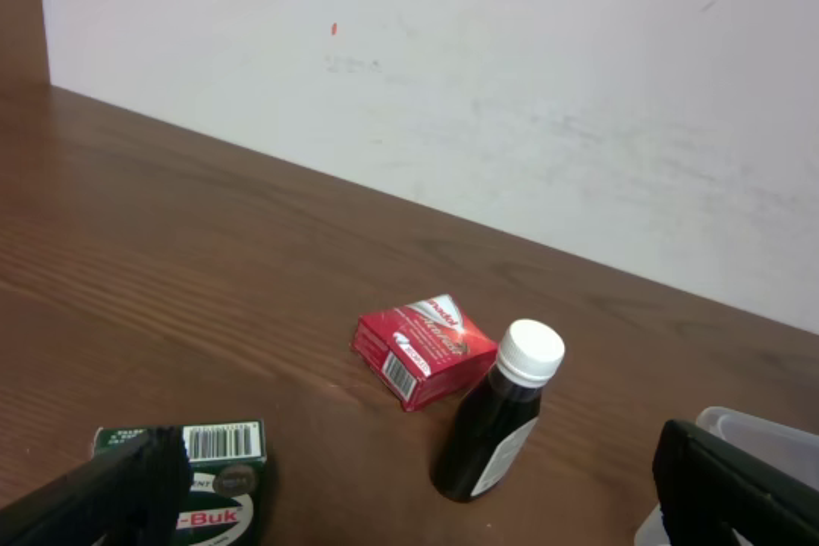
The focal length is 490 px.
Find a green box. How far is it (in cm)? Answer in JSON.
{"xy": [217, 464], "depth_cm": 20.0}
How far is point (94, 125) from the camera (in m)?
0.590
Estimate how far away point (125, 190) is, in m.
0.482
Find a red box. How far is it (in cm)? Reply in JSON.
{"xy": [422, 352], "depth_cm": 32.9}
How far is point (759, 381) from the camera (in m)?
0.489
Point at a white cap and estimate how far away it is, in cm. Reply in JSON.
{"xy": [531, 351], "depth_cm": 24.1}
